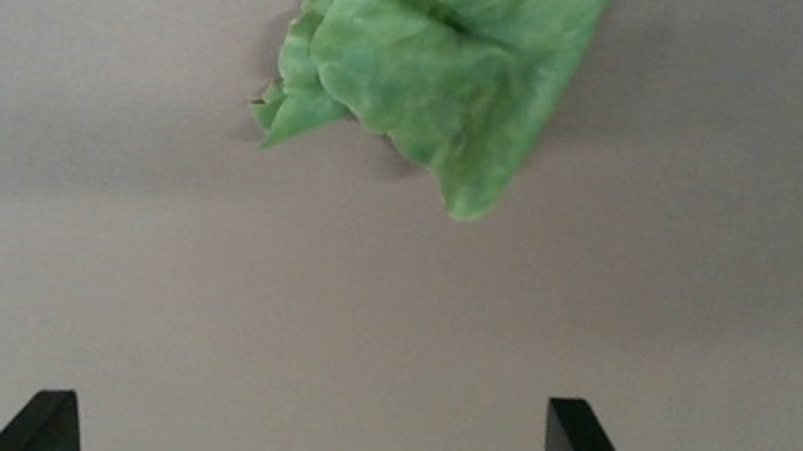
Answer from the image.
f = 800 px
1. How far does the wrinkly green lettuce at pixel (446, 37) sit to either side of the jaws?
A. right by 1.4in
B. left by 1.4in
A.
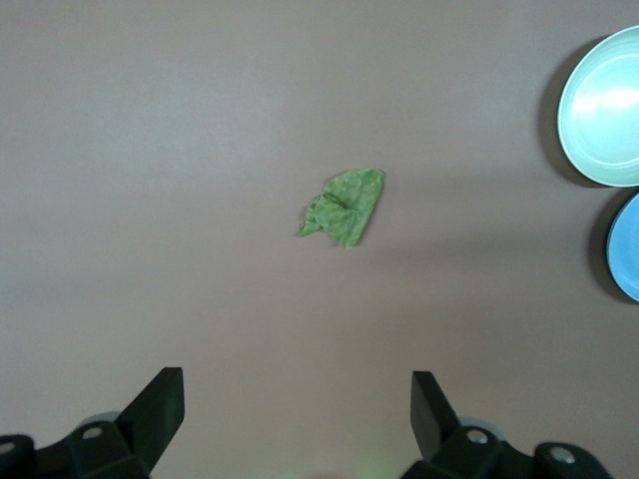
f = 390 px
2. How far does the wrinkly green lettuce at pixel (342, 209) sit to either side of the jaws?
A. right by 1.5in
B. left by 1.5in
A.
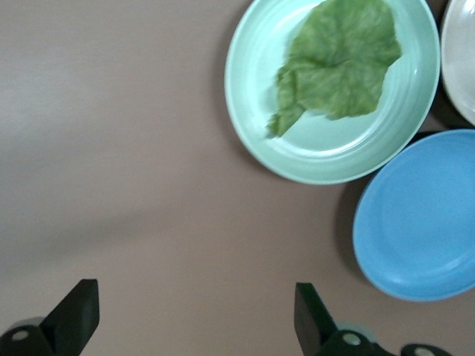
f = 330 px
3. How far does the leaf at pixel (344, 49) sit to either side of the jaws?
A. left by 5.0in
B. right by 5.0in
B.
